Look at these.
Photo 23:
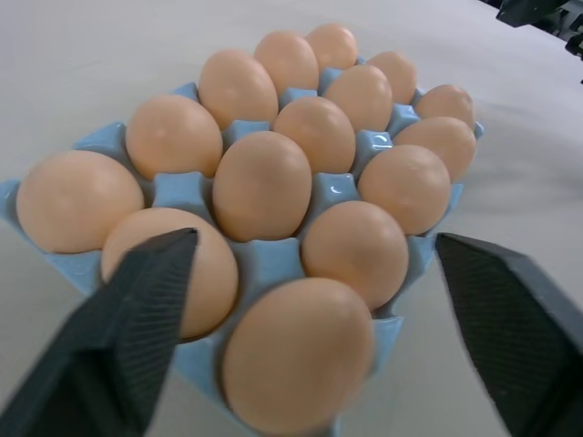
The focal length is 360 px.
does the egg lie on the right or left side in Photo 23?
left
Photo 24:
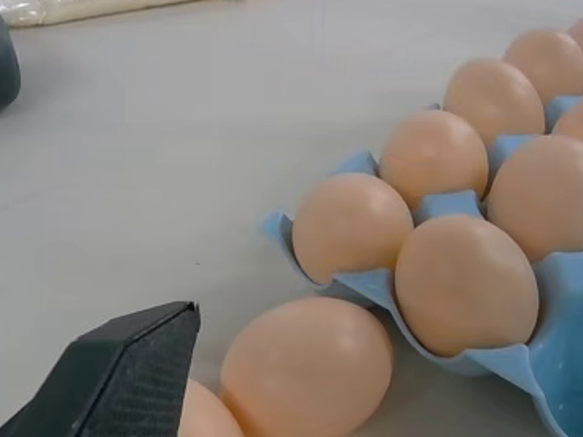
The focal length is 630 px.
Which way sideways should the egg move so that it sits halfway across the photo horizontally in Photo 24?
left
